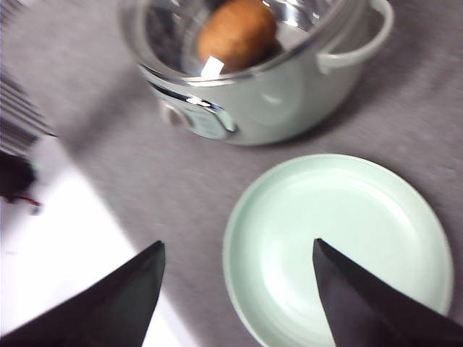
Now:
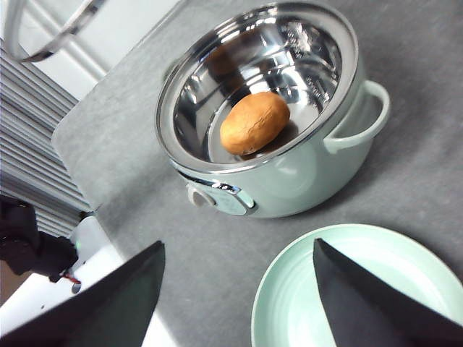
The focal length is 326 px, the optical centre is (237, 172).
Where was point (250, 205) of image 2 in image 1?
[230, 128]
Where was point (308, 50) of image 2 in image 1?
out of view
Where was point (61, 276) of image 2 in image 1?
[17, 196]
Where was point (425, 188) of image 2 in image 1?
[408, 122]
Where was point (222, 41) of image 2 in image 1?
out of view
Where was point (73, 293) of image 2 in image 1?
[33, 215]
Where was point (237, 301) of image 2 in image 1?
[210, 226]
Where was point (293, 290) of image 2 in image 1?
[267, 217]
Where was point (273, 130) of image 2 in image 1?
[258, 46]
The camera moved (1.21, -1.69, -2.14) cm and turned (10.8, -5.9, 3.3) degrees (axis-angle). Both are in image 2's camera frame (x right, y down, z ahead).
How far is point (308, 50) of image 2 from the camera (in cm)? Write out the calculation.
Match in image 1: out of view, so can't triangulate
Depth: about 40.0 cm
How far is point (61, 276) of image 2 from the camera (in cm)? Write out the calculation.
Match in image 1: (17, 196)
Lens distortion: small
With the camera's turn undone = (17, 196) rotated by (-10.8, 5.9, -3.3) degrees = (60, 268)
Disparity in y = 268 - 276 = -8 px, too small to triangulate
Depth: about 52.1 cm
